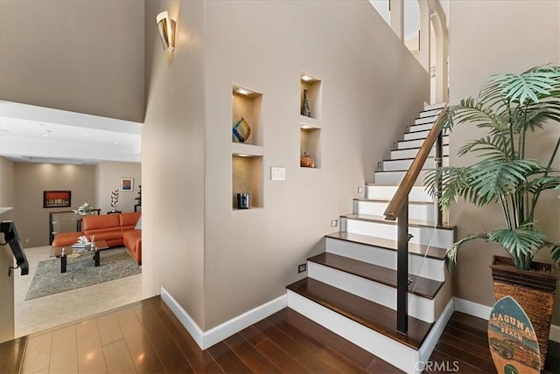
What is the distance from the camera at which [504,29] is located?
2.05 metres

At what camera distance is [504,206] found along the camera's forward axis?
1.72m

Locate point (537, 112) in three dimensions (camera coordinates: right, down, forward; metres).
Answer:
(1.76, -0.51, 1.63)

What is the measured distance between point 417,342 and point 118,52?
3.97m

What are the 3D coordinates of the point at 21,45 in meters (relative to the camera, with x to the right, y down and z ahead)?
(-2.37, -1.30, 2.19)

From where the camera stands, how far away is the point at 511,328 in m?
1.36

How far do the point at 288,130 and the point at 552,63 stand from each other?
2.09 m

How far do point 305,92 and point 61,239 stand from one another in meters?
7.50

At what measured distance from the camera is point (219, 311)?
6.09 ft

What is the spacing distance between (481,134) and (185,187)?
2667mm

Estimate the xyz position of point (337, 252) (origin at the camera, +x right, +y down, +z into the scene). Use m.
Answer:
(0.61, 0.70, 2.55)

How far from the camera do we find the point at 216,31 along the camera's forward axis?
1806 mm

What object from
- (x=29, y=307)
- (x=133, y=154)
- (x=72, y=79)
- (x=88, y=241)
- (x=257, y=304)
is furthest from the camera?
(x=133, y=154)

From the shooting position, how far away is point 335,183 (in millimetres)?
2814

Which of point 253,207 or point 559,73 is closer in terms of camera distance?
point 559,73

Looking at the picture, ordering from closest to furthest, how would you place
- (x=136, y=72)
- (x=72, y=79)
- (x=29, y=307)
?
(x=72, y=79) < (x=136, y=72) < (x=29, y=307)

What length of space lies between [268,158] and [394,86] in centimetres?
318

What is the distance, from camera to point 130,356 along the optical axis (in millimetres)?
1682

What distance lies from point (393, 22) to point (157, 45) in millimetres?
4784

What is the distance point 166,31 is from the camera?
7.21ft

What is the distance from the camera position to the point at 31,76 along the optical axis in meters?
2.23

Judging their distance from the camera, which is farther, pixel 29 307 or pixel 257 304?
pixel 29 307

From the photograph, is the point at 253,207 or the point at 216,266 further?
the point at 253,207
